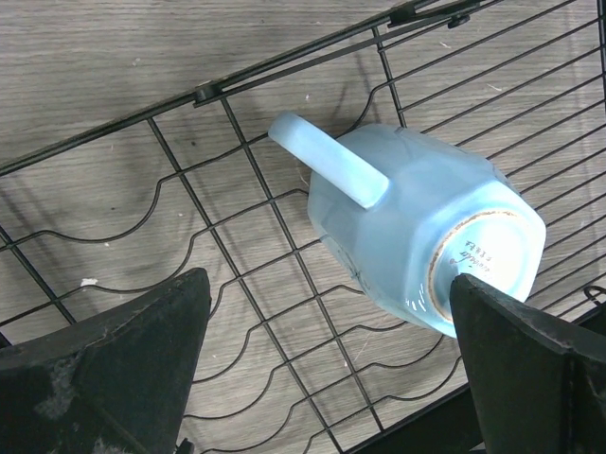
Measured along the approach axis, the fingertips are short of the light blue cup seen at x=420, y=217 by 1.6 cm.
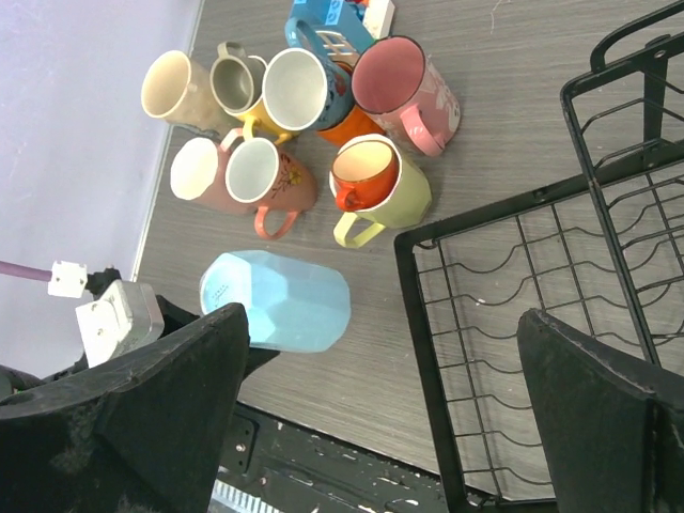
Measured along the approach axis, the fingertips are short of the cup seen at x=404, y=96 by 33.7 cm.
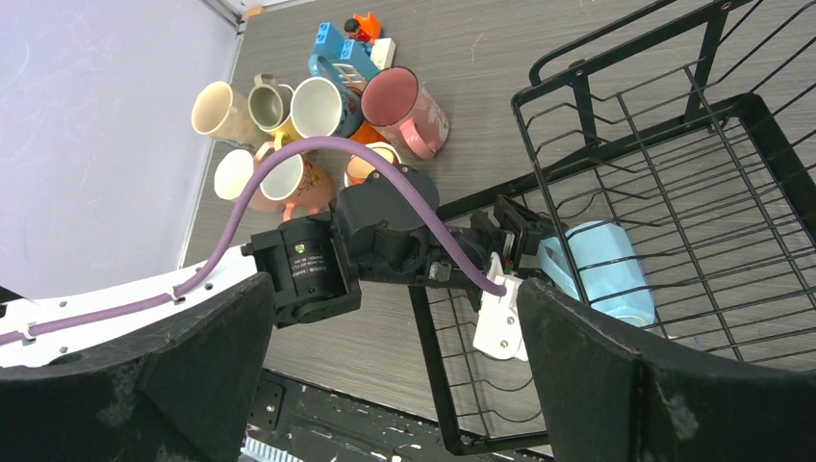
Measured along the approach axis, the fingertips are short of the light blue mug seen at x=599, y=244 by 17.3 cm.
